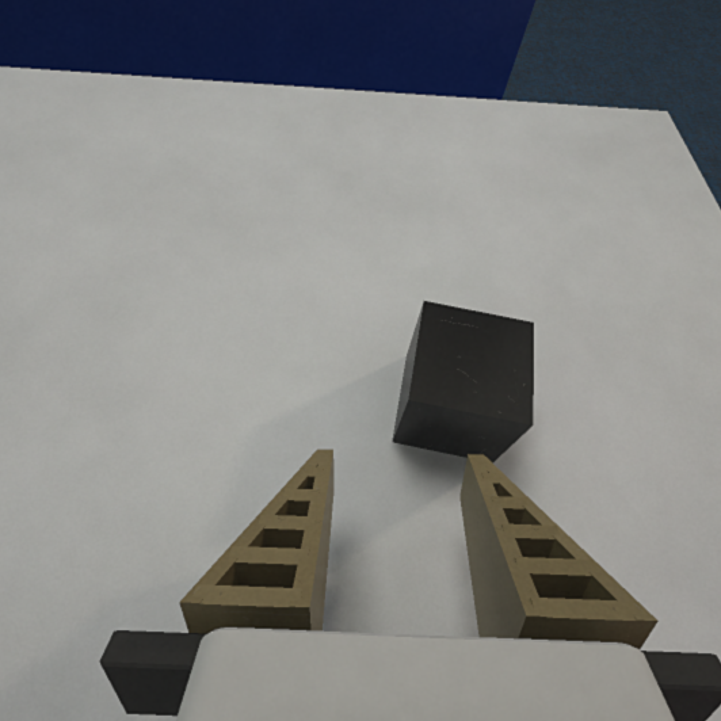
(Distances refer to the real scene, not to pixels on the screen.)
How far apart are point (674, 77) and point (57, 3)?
1773mm

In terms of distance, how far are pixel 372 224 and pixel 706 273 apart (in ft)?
0.52

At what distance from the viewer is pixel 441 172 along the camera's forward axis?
0.782 ft

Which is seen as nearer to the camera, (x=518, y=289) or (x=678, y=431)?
(x=678, y=431)

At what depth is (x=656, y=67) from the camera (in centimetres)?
154.2

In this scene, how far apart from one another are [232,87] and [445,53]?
1.285 feet

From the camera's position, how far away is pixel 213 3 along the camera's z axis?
50.0 centimetres

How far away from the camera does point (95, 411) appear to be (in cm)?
16.3

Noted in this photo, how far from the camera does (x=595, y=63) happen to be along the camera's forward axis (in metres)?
1.53

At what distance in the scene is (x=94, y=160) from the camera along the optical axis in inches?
8.84

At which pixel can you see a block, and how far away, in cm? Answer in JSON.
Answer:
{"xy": [466, 382], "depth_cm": 13.8}

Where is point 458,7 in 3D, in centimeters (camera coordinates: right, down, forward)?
(10.6, -38.2, 50.5)

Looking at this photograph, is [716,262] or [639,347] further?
[716,262]

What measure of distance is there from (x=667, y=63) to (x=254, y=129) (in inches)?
75.54

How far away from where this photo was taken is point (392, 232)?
21.5cm

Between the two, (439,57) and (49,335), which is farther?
(439,57)

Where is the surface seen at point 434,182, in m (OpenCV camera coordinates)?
(0.037, -0.090, 0.234)

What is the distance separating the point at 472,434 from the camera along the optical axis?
146 mm
